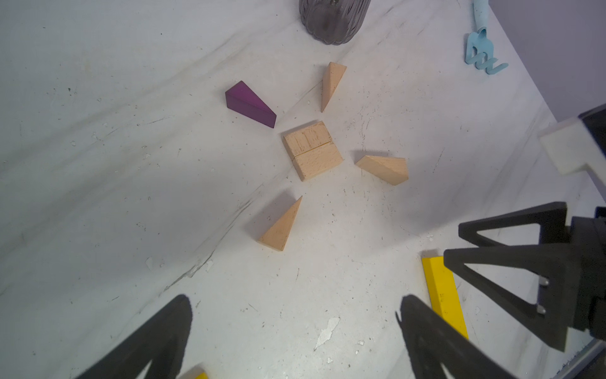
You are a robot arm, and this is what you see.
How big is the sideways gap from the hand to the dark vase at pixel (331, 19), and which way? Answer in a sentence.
Measured left/right from the fingertips, the dark vase at pixel (331, 19) sits 5.1 cm right.
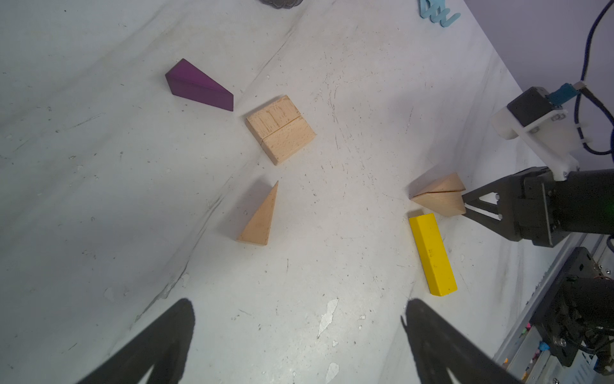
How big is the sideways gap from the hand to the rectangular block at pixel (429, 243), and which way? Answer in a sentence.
Measured left/right from the fingertips, the rectangular block at pixel (429, 243) sits 15.6 cm right.
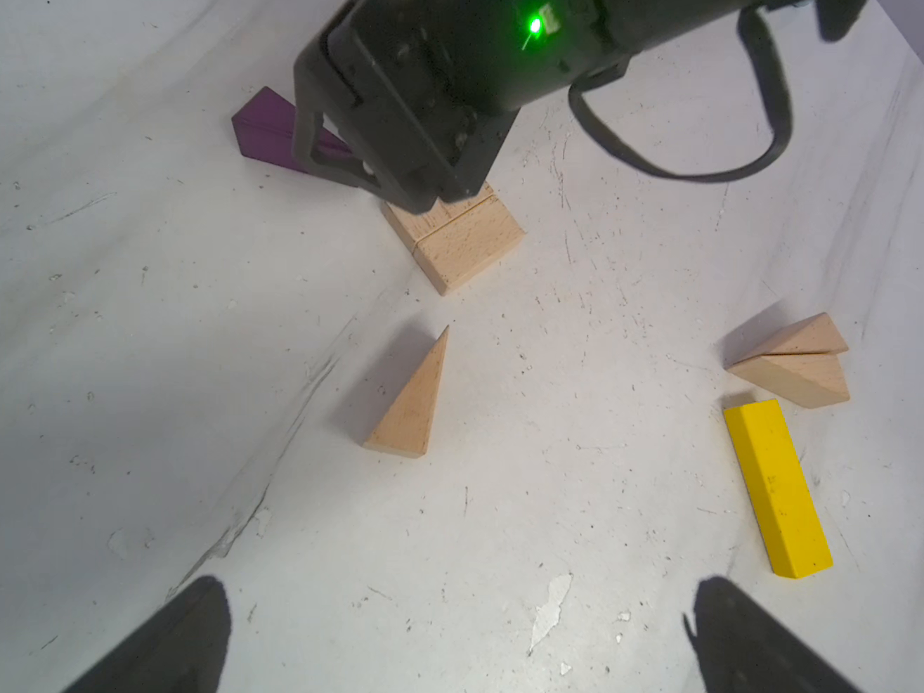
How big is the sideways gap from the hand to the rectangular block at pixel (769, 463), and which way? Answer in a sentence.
Measured left/right from the fingertips, the rectangular block at pixel (769, 463) sits 17.3 cm right.
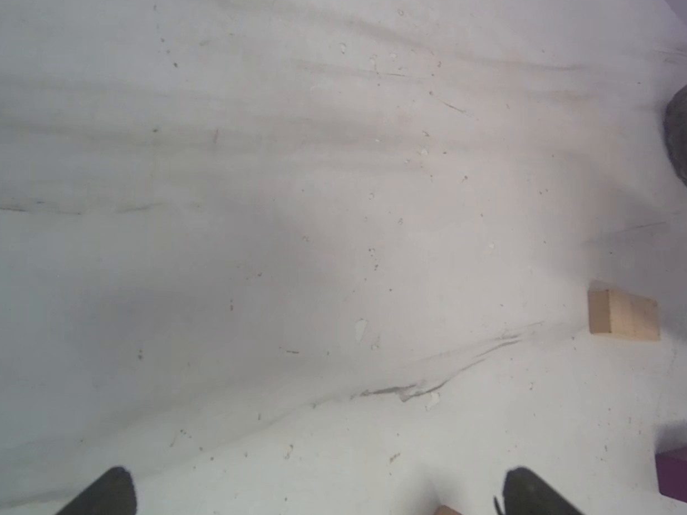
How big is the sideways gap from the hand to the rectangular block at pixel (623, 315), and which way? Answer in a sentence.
Measured left/right from the fingertips, the rectangular block at pixel (623, 315) sits 20.1 cm right.
